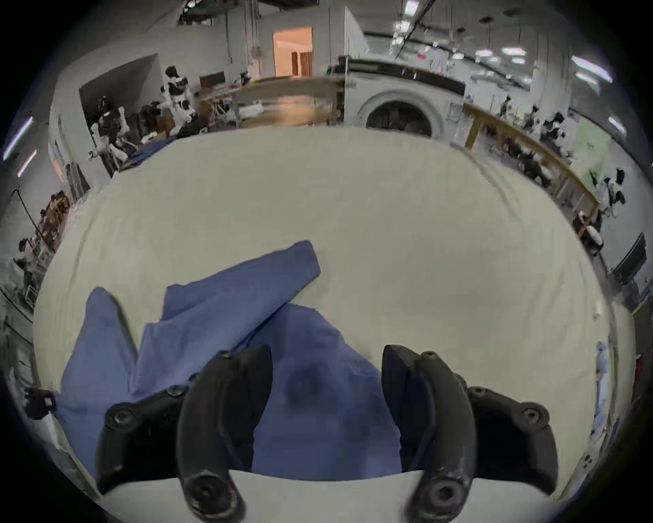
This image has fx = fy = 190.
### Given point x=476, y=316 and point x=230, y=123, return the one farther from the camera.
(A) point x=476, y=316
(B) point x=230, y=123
B

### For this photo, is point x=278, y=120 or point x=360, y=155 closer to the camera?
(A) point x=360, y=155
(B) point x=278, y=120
A

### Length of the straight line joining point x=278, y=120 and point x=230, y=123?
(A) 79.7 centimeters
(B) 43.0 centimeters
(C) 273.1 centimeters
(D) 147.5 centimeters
C

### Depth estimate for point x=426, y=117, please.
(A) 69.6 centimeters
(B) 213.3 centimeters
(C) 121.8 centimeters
A

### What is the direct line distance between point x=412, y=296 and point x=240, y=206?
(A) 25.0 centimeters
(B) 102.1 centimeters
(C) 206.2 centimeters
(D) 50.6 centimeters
A

